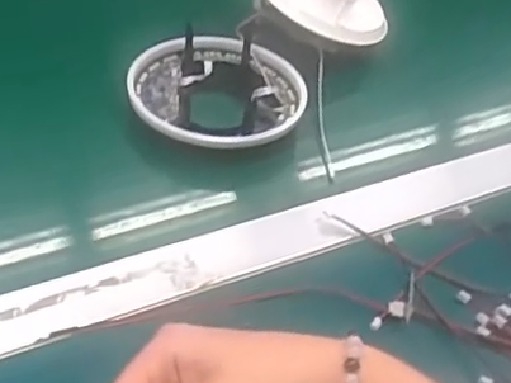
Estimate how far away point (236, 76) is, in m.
0.561
